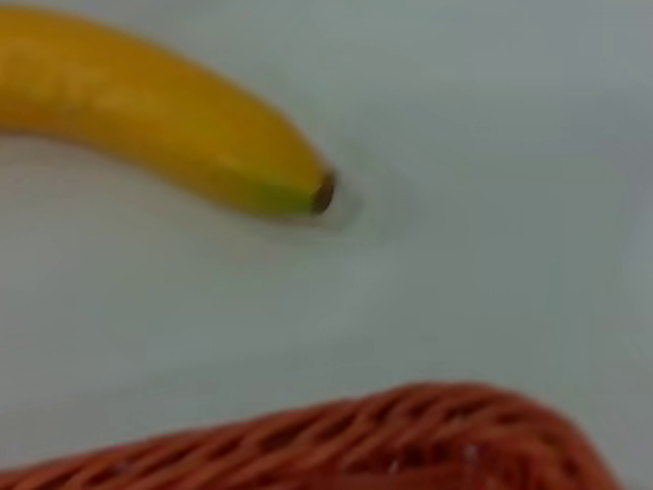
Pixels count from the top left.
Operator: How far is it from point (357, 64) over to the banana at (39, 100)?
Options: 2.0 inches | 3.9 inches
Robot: 3.9 inches
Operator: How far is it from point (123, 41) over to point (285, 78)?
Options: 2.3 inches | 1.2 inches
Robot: 2.3 inches
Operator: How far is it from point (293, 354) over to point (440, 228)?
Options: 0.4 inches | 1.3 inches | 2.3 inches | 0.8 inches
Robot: 2.3 inches
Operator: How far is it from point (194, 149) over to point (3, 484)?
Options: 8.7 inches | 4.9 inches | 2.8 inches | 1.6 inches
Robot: 4.9 inches
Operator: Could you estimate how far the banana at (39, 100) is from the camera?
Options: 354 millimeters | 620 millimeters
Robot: 354 millimeters
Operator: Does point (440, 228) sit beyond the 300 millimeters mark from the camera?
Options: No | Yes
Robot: Yes
